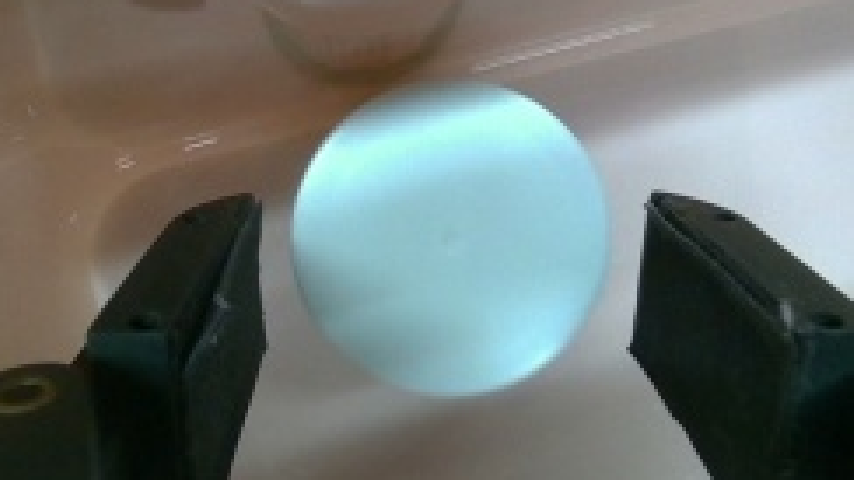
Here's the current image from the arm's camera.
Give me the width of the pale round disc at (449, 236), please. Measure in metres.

0.040 m.

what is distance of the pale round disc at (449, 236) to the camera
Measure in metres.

0.097 m.

